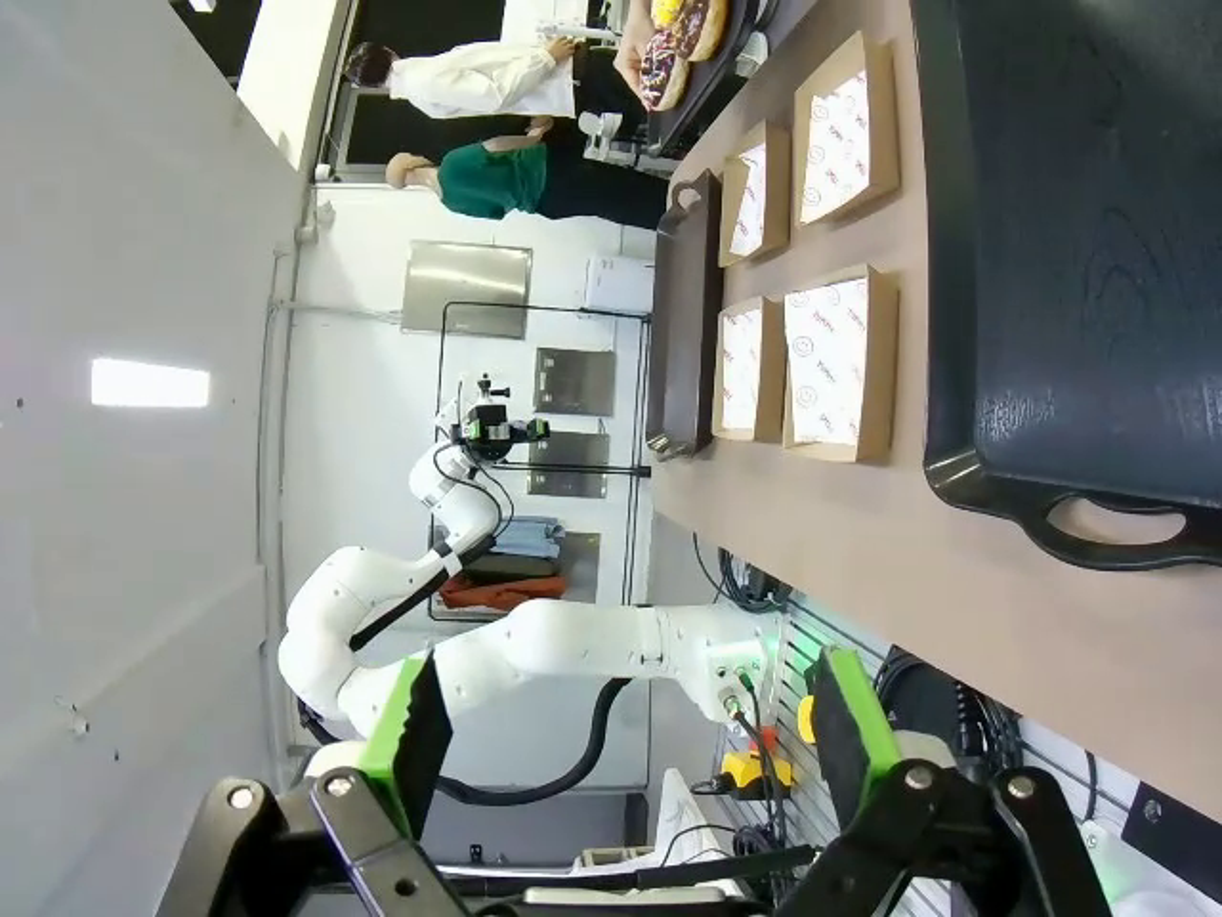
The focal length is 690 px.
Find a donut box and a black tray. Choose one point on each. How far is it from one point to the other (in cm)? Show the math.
Donut box: at (749, 405), depth ≈ 70.8 cm
Black tray: at (1075, 113), depth ≈ 27.1 cm
Offset across the image ≈ 15.6 cm
Depth offset = 70.8 - 27.1 = 43.7 cm
Straight-line distance = sqrt(offset across the image^2 + depth offset^2) = sqrt(15.6^2 + 43.7^2) = 46.4 cm
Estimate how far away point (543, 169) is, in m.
2.702
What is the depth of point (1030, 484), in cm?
32.3
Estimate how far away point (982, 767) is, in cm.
46.4
